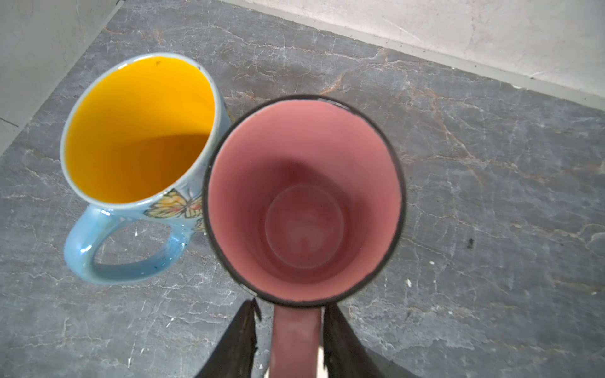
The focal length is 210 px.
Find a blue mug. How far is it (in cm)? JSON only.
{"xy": [148, 122], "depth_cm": 14.6}
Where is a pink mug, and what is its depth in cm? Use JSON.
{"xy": [295, 137], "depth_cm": 11.6}
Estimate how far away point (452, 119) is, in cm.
22.0
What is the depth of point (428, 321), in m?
0.174
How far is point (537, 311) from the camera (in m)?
0.170
